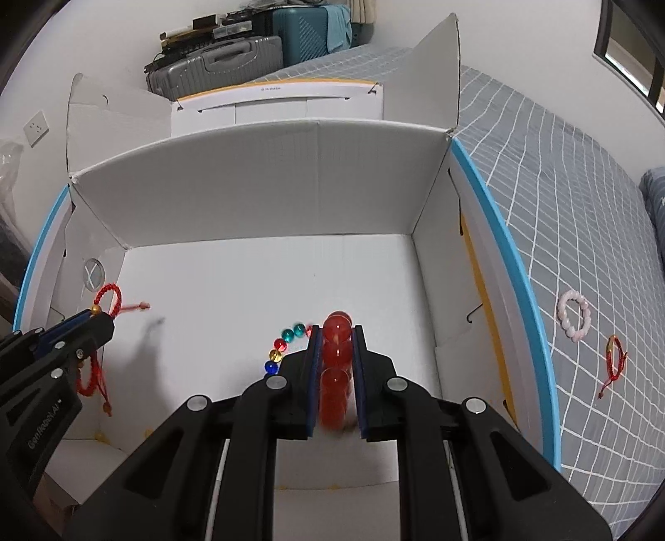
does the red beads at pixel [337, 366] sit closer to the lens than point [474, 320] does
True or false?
True.
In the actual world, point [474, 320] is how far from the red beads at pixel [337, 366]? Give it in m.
Around 0.088 metres.
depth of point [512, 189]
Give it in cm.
Around 34.3 centimetres.
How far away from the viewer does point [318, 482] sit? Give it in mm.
Around 138 millimetres.
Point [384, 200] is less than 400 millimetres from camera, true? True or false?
True.
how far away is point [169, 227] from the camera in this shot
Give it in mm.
Around 206 millimetres.
